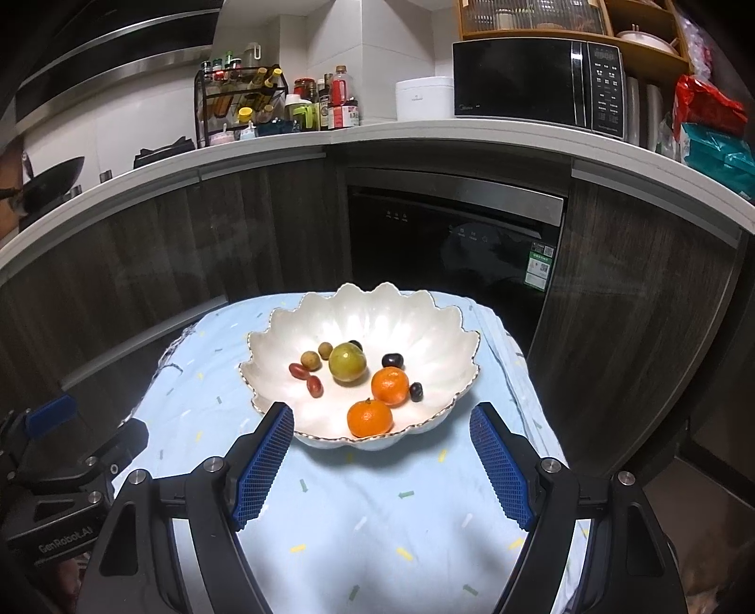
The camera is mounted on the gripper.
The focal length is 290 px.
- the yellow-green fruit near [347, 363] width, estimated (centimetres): 4.5
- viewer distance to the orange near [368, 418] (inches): 10.9
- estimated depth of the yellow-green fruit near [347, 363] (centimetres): 34.3
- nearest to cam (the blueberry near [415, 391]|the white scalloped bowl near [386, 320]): blueberry
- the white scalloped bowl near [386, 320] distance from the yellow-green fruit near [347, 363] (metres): 0.121
